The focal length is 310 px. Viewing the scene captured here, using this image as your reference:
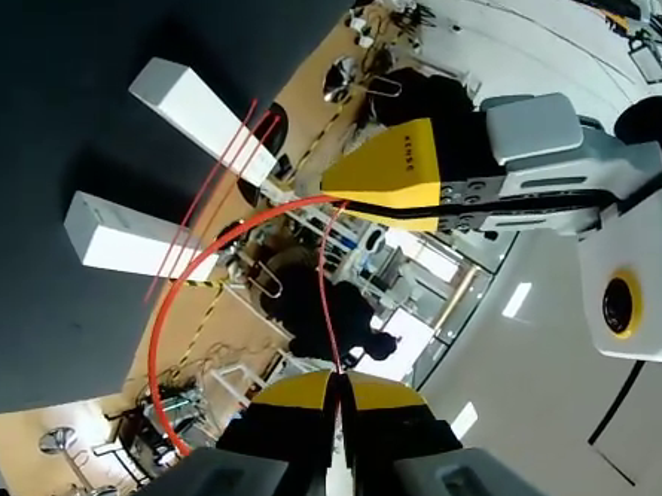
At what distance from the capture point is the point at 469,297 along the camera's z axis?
18.138ft

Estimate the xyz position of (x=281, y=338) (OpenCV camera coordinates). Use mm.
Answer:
(-706, 1302, 4337)

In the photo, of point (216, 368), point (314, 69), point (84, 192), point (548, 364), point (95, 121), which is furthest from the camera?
point (216, 368)

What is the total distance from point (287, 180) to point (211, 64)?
1.861 m

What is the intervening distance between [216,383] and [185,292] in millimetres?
1787

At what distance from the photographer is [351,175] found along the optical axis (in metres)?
0.115

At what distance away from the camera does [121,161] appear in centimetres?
39.6

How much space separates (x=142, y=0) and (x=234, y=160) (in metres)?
0.296

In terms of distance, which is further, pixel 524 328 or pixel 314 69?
pixel 524 328

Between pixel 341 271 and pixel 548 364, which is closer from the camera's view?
pixel 341 271

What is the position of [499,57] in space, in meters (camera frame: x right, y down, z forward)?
(1.522, -1.720, 2.161)

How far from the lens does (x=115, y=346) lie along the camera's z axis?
572 millimetres

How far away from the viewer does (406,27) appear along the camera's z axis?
7.129 ft

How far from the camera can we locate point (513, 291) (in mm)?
4558

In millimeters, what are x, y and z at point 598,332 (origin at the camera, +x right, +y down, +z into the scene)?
(120, 40, 99)

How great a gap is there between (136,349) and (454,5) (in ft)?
9.734

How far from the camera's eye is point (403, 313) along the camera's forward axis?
7.445 feet

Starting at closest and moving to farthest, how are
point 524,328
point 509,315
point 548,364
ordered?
point 548,364 < point 524,328 < point 509,315

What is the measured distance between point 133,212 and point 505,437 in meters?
3.013

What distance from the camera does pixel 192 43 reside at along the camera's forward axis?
1.226ft

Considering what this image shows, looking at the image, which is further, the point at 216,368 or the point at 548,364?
the point at 216,368

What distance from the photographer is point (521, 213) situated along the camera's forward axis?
0.379 ft

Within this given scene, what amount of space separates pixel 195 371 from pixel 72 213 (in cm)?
276.4
